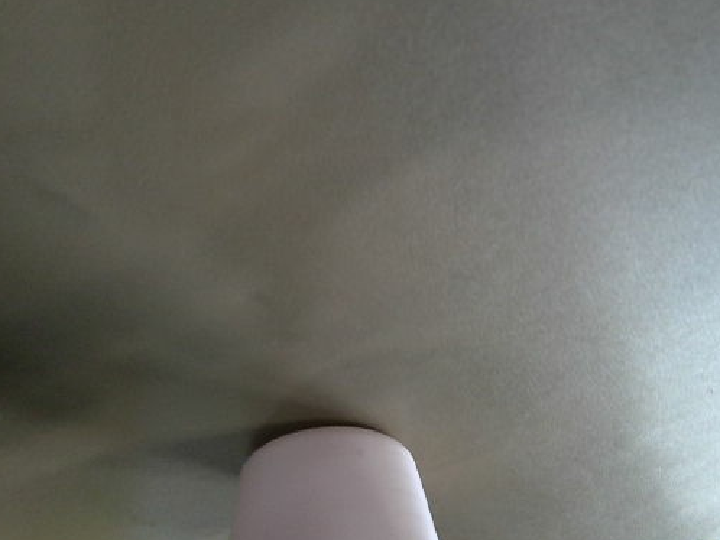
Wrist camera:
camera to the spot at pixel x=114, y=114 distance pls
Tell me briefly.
4.6in.

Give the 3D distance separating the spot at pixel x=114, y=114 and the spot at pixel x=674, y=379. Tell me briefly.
~6.9in

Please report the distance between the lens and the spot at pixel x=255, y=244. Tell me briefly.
I'd estimate 5.7in.

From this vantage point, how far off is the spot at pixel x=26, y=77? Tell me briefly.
Approximately 4.4in.

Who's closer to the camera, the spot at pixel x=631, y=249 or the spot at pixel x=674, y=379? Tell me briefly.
The spot at pixel x=631, y=249 sits closer.

